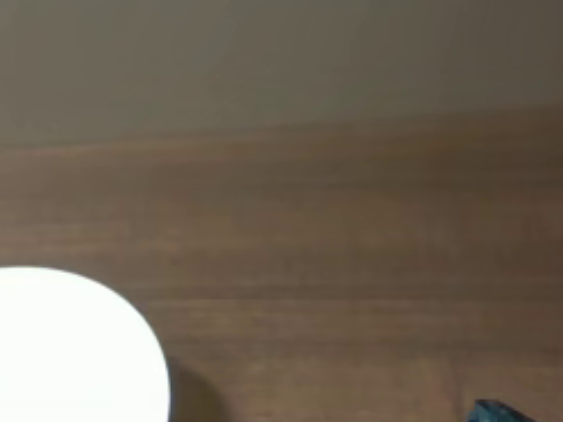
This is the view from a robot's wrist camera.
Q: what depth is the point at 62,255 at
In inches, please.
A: 18.5in or so.
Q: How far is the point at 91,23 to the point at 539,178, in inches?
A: Around 13.3in.
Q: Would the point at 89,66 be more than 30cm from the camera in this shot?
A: yes
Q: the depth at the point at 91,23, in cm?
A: Roughly 56.5cm.
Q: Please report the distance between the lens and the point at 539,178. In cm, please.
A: 53.5cm from the camera.
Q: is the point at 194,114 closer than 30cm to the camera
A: no
